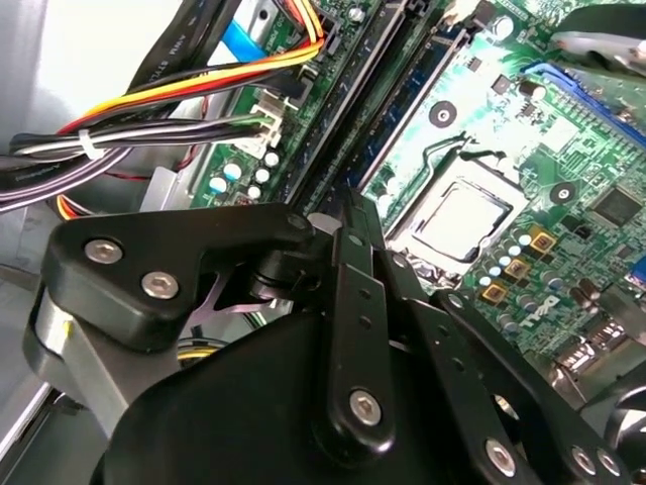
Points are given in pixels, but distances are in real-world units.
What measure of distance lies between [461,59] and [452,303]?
10.2 cm

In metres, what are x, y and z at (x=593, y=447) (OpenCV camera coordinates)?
(0.059, 0.045, 0.086)

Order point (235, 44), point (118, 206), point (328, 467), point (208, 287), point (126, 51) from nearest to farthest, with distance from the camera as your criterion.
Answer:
1. point (328, 467)
2. point (208, 287)
3. point (235, 44)
4. point (126, 51)
5. point (118, 206)

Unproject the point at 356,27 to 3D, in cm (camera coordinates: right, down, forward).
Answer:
(1.3, -7.9, 14.9)

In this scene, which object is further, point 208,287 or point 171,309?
point 208,287

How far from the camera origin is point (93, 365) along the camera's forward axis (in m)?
0.068

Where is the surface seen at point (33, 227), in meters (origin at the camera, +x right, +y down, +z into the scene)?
(-0.116, -0.005, 0.160)

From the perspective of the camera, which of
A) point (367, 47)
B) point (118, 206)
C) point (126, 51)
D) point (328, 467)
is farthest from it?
point (118, 206)

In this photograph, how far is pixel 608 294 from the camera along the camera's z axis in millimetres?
224

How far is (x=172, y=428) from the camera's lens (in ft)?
0.181

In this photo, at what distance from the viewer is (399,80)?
159 millimetres

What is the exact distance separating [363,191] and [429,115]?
4.3cm

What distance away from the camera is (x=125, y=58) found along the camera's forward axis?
0.176 meters

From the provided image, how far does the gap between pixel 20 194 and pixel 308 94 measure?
0.356 feet

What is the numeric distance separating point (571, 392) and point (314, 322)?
0.228m

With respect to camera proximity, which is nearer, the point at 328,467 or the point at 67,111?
the point at 328,467

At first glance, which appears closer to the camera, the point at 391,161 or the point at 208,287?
the point at 208,287

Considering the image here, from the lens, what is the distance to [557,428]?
8.7 centimetres

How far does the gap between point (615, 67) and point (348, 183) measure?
3.99 inches

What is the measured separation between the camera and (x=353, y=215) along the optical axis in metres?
0.146

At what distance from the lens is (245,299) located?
112 millimetres

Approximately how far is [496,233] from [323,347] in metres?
0.149

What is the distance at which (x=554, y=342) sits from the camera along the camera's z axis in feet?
0.803
